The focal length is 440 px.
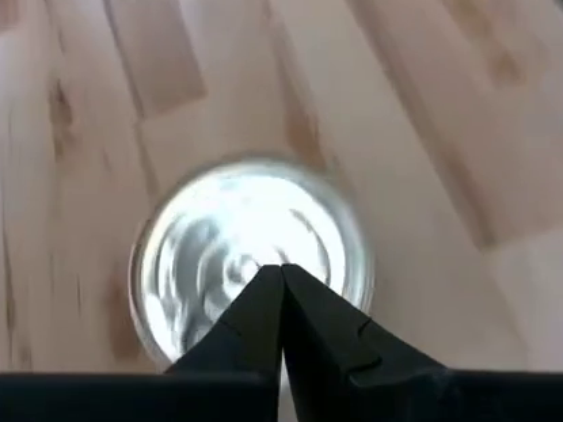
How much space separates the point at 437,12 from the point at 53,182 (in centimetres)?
21.9

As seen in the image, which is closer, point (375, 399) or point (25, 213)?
point (375, 399)

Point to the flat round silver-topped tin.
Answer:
[248, 255]

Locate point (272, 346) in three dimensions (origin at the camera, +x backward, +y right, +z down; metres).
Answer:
(-0.065, -0.002, 0.020)

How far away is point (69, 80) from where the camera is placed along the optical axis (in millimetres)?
244

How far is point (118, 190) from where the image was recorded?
216 mm

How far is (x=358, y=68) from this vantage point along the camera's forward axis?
0.747 ft

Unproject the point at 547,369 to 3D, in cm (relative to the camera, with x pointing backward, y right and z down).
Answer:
(-17.8, 10.3, 6.2)

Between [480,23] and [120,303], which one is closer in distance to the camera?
[120,303]

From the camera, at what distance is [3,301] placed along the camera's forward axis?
0.201 metres

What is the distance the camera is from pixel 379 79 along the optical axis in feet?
0.735

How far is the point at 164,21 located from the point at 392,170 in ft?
0.518

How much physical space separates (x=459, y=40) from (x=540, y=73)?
0.133ft

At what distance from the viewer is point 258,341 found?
67mm

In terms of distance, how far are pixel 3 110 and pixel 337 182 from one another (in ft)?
0.641

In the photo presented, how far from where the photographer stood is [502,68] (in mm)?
219

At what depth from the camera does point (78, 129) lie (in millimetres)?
231

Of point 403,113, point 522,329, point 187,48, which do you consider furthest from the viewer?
point 187,48
